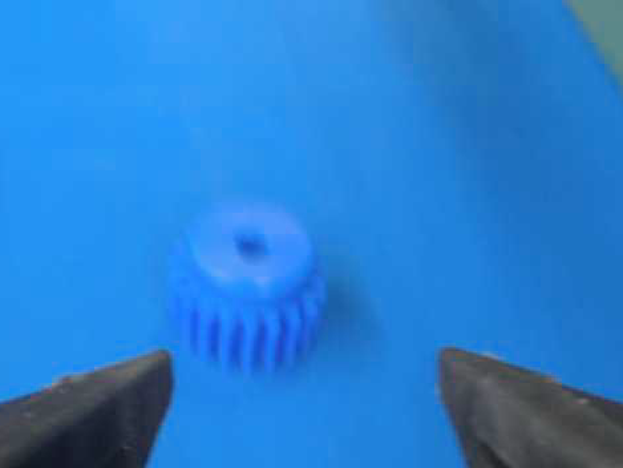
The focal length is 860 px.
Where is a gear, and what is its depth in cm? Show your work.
Location: (246, 282)
Opposite edges: (249, 205), (249, 370)
Size in the image = 370 - 205 = 165 px
Actual size ≈ 6.8 cm
Distance = focal length * actual size / size in the image = 860 * 6.8 / 165 = 35.4 cm
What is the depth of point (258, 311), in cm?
33.9
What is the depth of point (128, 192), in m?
0.41
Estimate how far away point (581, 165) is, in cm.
48.7
